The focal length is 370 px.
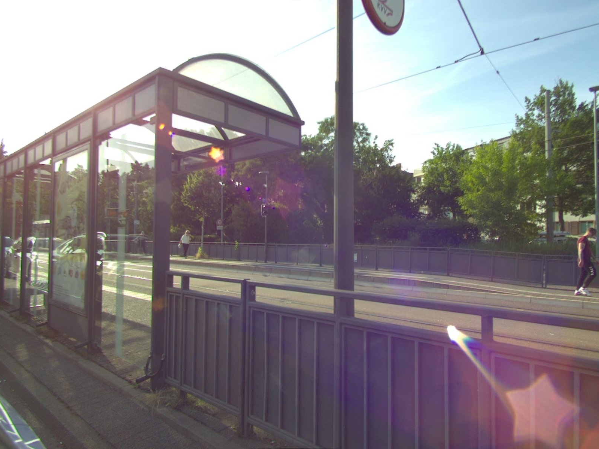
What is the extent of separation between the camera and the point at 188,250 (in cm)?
2376

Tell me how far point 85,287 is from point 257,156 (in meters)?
6.39

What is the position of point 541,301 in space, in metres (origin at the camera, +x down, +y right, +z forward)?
(1.76, 5.70, 8.84)

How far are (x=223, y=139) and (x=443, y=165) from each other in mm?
30453

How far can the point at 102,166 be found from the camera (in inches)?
157

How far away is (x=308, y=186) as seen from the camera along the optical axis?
30462mm

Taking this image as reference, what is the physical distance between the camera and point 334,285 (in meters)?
12.5

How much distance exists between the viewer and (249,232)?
104 feet

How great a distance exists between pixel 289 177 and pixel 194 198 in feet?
30.3

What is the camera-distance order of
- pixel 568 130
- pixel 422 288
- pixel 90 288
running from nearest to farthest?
1. pixel 90 288
2. pixel 422 288
3. pixel 568 130

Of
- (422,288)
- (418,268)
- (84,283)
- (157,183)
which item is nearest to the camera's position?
(157,183)

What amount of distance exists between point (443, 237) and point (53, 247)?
73.6 feet

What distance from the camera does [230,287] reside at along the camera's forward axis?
37.8 ft

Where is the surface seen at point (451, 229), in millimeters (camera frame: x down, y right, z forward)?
(289, 9605, 23653)

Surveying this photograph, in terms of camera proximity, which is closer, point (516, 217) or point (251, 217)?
point (516, 217)

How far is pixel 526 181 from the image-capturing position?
22907mm

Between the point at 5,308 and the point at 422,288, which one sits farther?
the point at 422,288

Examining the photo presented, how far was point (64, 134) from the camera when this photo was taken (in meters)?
4.52

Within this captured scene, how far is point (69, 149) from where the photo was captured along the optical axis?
4.35 metres

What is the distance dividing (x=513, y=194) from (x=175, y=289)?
19708mm

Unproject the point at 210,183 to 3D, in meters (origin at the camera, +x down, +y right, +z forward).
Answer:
(-2.27, -5.10, 21.49)

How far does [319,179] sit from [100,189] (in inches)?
1037

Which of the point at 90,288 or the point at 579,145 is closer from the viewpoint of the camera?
the point at 90,288
